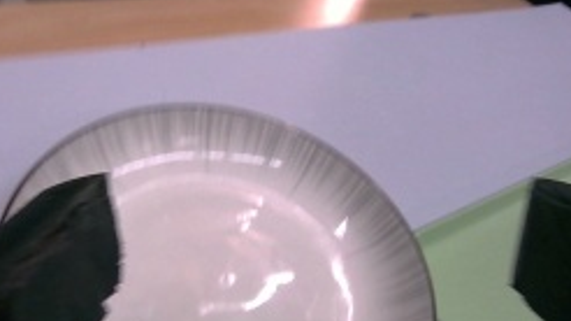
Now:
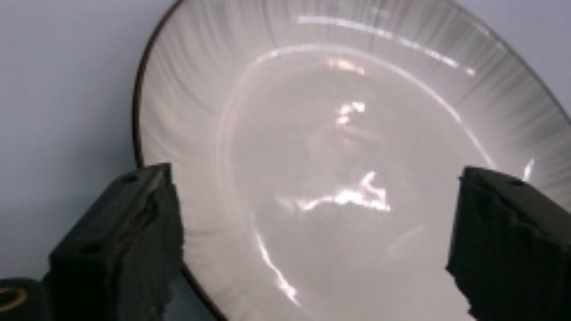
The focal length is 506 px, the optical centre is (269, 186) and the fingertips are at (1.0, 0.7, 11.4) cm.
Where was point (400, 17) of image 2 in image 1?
[225, 140]
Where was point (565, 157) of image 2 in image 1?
[379, 217]
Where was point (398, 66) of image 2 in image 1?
[234, 177]
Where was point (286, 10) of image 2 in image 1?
[127, 159]
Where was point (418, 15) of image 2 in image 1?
[239, 134]
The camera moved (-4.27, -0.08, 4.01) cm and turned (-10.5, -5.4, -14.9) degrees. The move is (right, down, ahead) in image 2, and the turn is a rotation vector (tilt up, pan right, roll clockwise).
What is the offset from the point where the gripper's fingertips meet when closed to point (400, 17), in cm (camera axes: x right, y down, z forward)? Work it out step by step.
Same point in image 1: (225, 140)
Lens distortion: small
With the camera's turn undone = (225, 140) rotated by (10.5, 5.4, 14.9) degrees = (298, 41)
Disparity in x = 298 - 400 = -102 px
Pixels from centre = 298 - 269 = 29 px
Depth = (focal length × move right - pixels from centre × move ahead) / disparity = (506 × (-4.27) - 29 × 4.01) / (-102) = (-2160.62 - 116.29) / (-102) = -2276.91 / (-102) = 22.3 cm
Right of the camera = (x - centre x) × depth / focal length = (400 - 269) × 22.3 / 506 = 5.8 cm
Down from the camera = (y - centre y) × depth / focal length = (17 - 186) × 22.3 / 506 = -7.4 cm
From the fingertips = (right, down, depth) - fingertips = (5.8, -7.4, 22.3) - (1.0, 0.7, 11.4) = (4.8, -8.1, 10.9) cm
Between the fingers? no
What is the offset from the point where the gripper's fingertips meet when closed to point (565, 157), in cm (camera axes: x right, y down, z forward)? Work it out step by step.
Same point in image 1: (379, 217)
Lens distortion: small
With the camera's turn undone = (379, 217) rotated by (10.5, 5.4, 14.9) degrees = (430, 159)
Disparity in x = 430 - 565 = -135 px
Pixels from centre = 430 - 269 = 161 px
Depth = (focal length × move right - pixels from centre × move ahead) / disparity = (506 × (-4.27) - 161 × 4.01) / (-135) = (-2160.62 - 645.61) / (-135) = -2806.23 / (-135) = 20.8 cm
Right of the camera = (x - centre x) × depth / focal length = (565 - 269) × 20.8 / 506 = 12.2 cm
Down from the camera = (y - centre y) × depth / focal length = (157 - 186) × 20.8 / 506 = -1.2 cm
From the fingertips = (right, down, depth) - fingertips = (12.2, -1.2, 20.8) - (1.0, 0.7, 11.4) = (11.2, -1.9, 9.4) cm
Between the fingers? no
